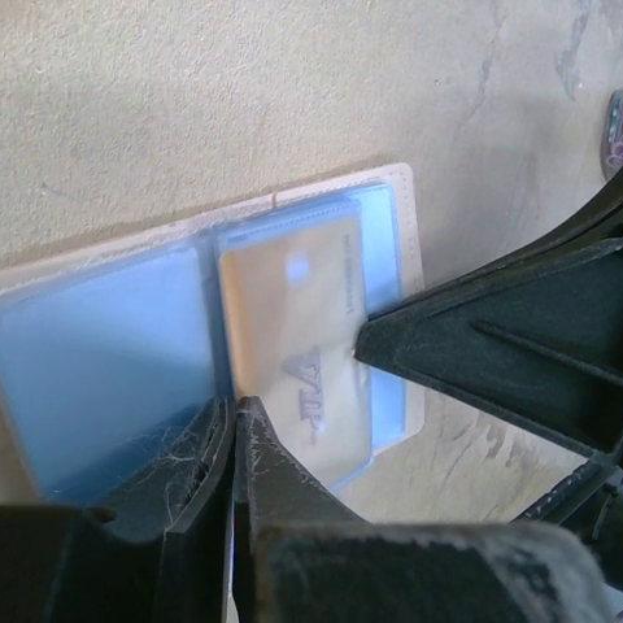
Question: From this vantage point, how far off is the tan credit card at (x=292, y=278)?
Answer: approximately 6.4in

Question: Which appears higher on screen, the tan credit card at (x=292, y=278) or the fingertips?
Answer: the tan credit card at (x=292, y=278)

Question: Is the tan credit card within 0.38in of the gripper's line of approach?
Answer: no

